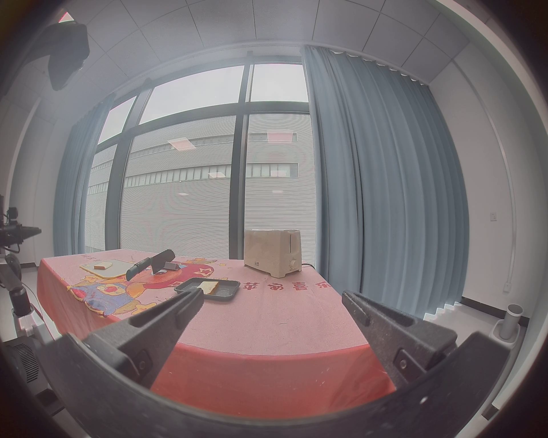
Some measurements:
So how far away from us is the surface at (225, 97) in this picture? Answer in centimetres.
116.5 centimetres

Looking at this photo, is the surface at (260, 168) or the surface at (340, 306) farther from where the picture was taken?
the surface at (260, 168)

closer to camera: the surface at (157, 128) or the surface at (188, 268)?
the surface at (188, 268)

